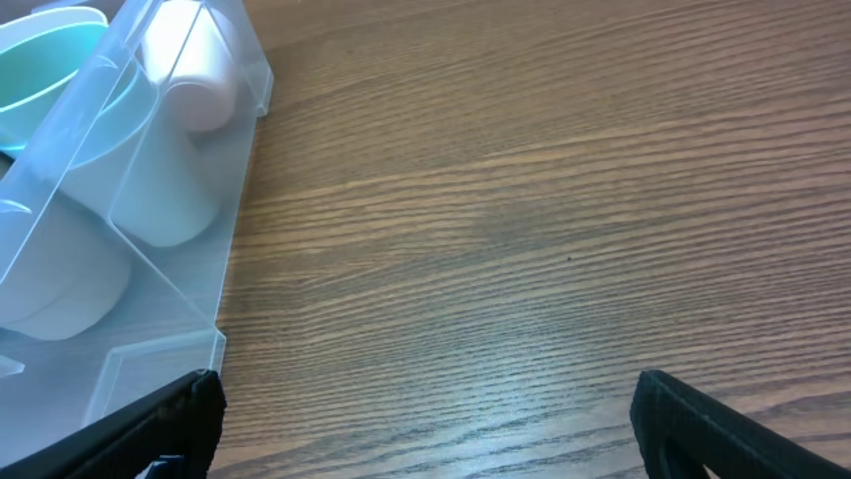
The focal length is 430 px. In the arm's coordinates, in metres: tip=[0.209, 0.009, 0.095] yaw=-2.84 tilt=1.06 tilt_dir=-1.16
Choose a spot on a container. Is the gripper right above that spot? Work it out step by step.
Container: pixel (174, 313)
Going straight down, the gripper lands at: (471, 467)
Gap right in the picture ≈ -0.144 m
Gap up in the picture ≈ 0.068 m
Picture right, in the arm's axes = (cos(yaw), sin(yaw)) = (cos(-2.84), sin(-2.84)) = (-0.955, -0.297)
Picture up, in the arm's axes = (-sin(yaw), cos(yaw)) = (0.297, -0.955)
Move = gap right * picture right + gap up * picture up = -0.144 * (-0.955, -0.297) + 0.068 * (0.297, -0.955) = (0.158, -0.022) m
New position = tip + move = (0.209, 0.009) + (0.158, -0.022) = (0.367, -0.013) m
Distance to move = sqrt(0.158^2 + (-0.022)^2) = 0.160 m
Lined up (within 0.02 m)? 0.160 >= 0.02, so no
